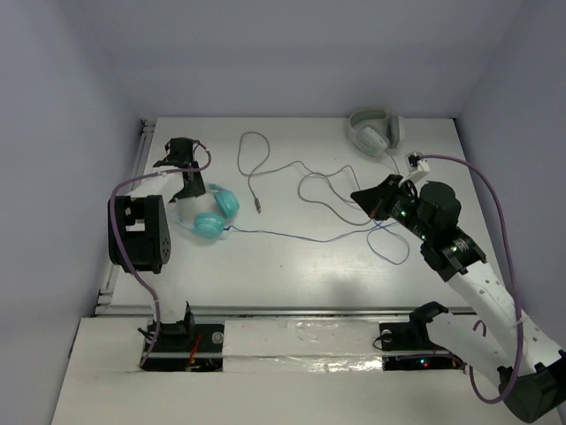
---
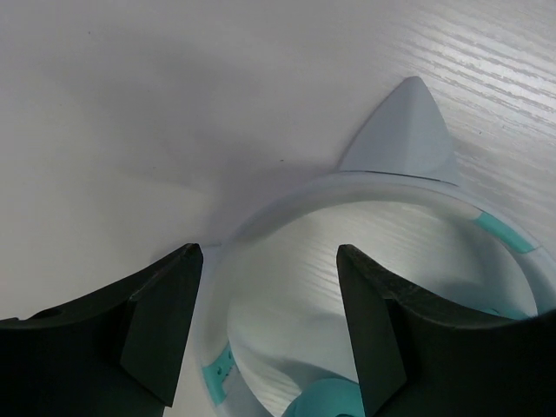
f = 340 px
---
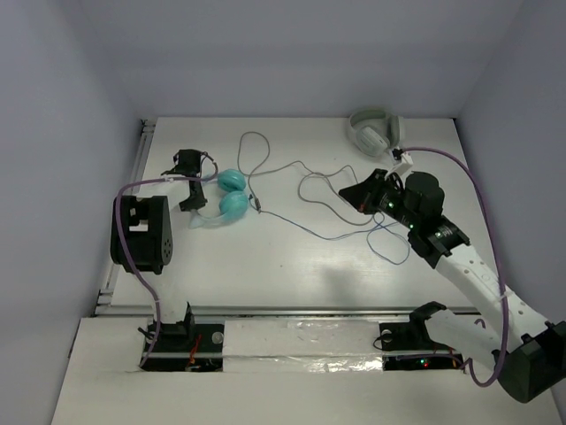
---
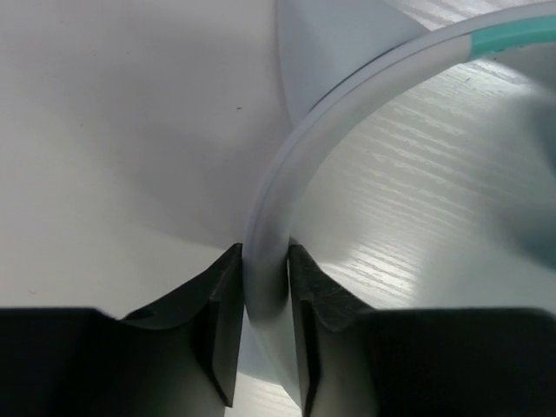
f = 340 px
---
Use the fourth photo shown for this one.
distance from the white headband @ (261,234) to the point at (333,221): 3.1 cm
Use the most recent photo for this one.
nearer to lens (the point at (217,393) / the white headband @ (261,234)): the point at (217,393)
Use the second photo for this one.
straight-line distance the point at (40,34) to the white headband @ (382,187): 17.9 cm
